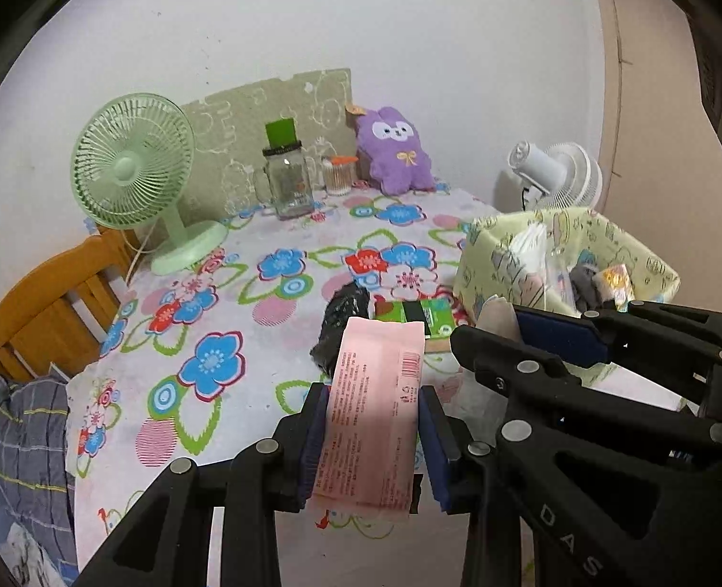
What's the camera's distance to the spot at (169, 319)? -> 34 cm from the camera.
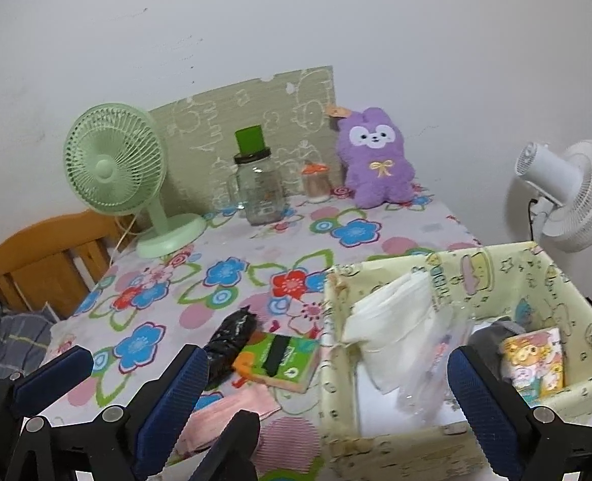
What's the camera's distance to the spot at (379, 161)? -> 56 cm from the camera.
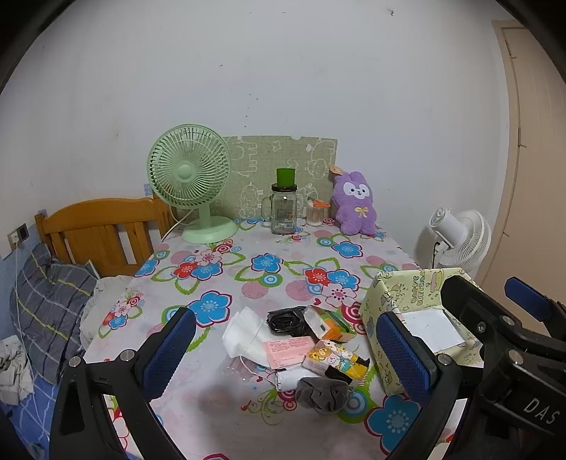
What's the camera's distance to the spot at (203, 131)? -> 42 cm from the camera.
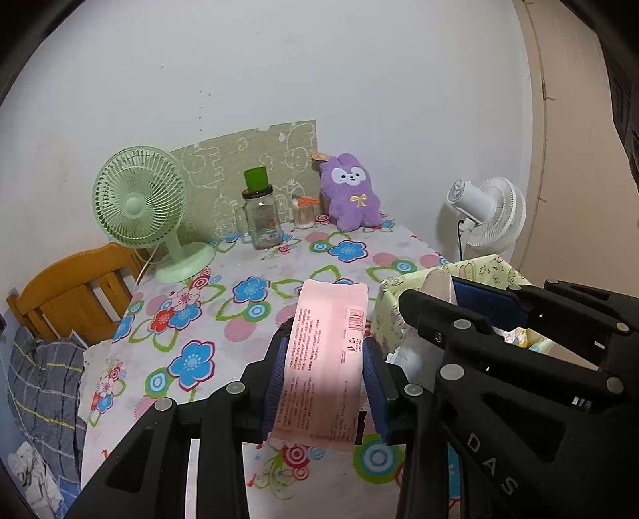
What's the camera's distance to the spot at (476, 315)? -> 8 cm from the camera.
